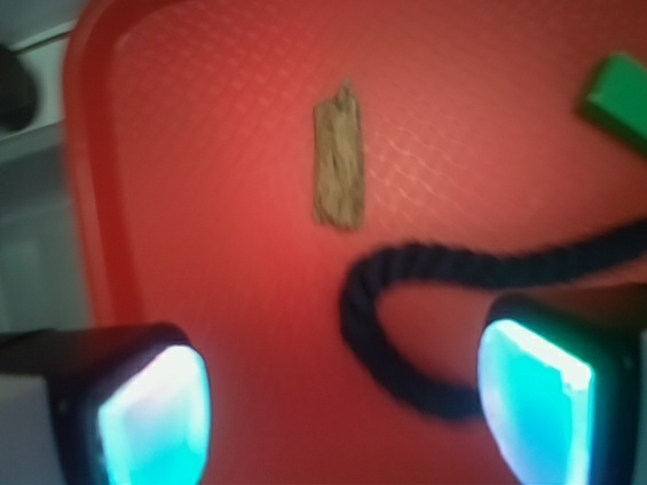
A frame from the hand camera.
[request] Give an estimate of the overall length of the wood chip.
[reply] ~62 millimetres
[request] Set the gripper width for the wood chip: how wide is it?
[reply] ~20 millimetres
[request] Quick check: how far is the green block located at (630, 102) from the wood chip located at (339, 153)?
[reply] ~130 millimetres
